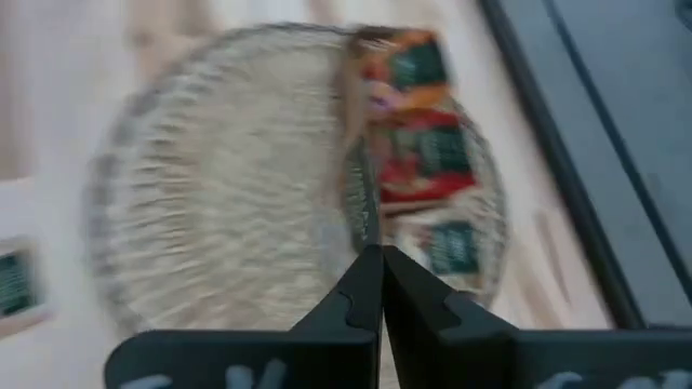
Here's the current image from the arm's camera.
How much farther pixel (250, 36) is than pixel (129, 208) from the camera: 2.8 inches.
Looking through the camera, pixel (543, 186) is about 15.5 inches away.
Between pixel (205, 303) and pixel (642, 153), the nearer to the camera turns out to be pixel (205, 303).
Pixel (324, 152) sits 13.1 inches from the camera.
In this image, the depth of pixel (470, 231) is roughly 10.9 inches.
